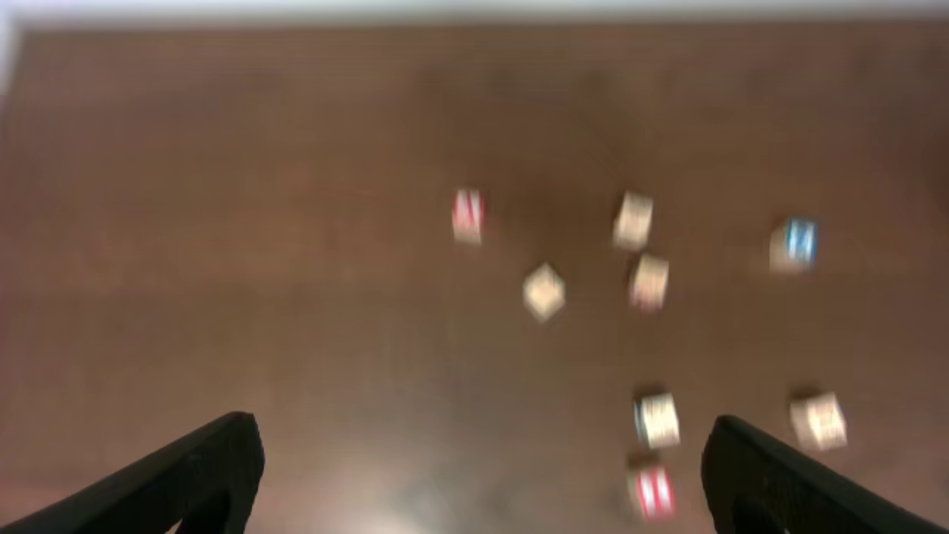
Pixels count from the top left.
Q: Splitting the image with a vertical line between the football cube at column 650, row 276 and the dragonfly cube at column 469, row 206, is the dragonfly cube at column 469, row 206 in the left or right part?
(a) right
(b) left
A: (b)
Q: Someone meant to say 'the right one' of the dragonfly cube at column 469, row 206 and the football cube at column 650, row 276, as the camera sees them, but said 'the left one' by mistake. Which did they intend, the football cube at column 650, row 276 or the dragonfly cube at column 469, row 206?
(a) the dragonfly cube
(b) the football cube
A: (b)
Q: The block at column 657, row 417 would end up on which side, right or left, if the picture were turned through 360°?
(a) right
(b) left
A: (a)
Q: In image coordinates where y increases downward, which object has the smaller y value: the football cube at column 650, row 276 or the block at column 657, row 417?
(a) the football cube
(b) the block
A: (a)
